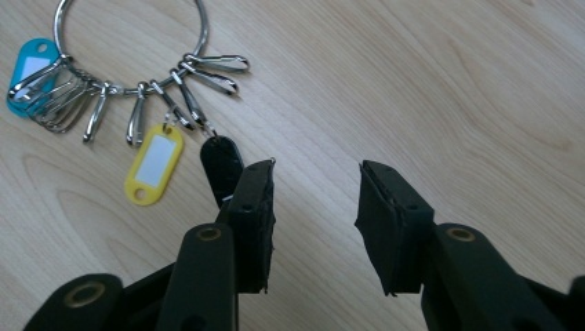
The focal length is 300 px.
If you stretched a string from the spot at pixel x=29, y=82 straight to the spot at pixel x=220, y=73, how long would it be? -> About 10.4 cm
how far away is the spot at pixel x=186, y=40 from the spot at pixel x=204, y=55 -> About 1.4 cm
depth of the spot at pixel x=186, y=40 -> About 17.9 cm
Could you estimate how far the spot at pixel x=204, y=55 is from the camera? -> About 17.8 cm
